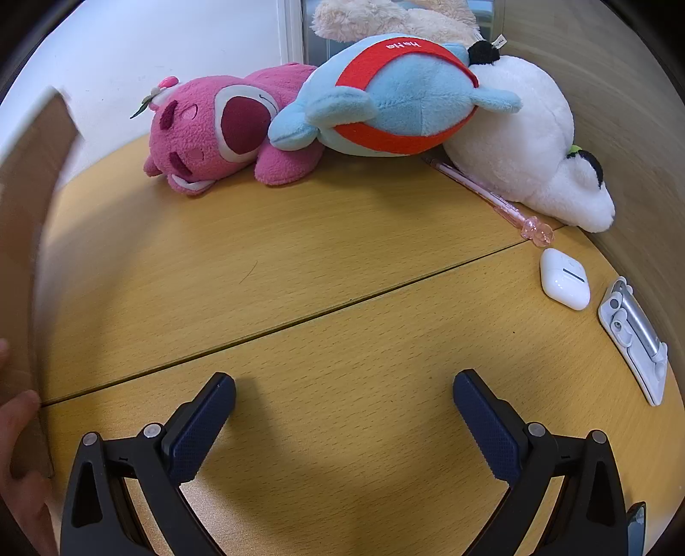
How far into the scene is pixel (389, 496), counting from the camera? Roughly is fine. Spell it out.
three inches
which one closer to camera, pixel (430, 456) or pixel (388, 255)?
pixel (430, 456)
If you measured from the camera, would pixel (448, 391) or pixel (164, 314) be closer?
pixel (448, 391)
distance camera pixel (484, 165)
Roughly is fine. Spell it out.
seven inches
Please report the distance between the lens and pixel (360, 415). Roughly is fine. Spell it out.
four inches
How far apart, point to point, are pixel (164, 314) and pixel (360, 415)? Roughly is fine. Spell it out.
five inches
Between pixel (389, 496) and pixel (388, 255), what's the distance? Roughly is fine. Spell it out.
five inches
